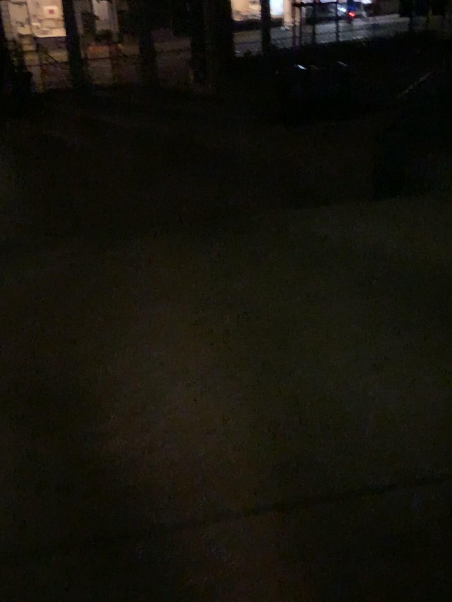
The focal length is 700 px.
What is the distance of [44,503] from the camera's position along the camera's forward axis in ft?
7.03

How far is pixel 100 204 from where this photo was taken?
469 cm

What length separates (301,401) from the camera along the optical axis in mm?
2535

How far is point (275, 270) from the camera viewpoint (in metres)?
3.54

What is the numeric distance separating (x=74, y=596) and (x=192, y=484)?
48 centimetres

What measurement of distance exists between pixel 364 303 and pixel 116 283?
122 cm

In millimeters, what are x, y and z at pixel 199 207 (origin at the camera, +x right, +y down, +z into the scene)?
(-172, -604, 4515)

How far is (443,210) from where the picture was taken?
13.6 ft

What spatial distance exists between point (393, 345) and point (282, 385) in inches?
20.6

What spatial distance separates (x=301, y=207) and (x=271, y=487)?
8.31ft

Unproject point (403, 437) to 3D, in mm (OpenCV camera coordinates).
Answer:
(581, 448, 2313)

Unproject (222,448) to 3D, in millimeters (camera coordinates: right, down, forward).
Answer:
(-11, 481, 2331)

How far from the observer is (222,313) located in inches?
125

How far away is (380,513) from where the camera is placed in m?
2.02

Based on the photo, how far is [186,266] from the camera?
364 cm

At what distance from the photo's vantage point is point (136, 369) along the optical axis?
2.80m
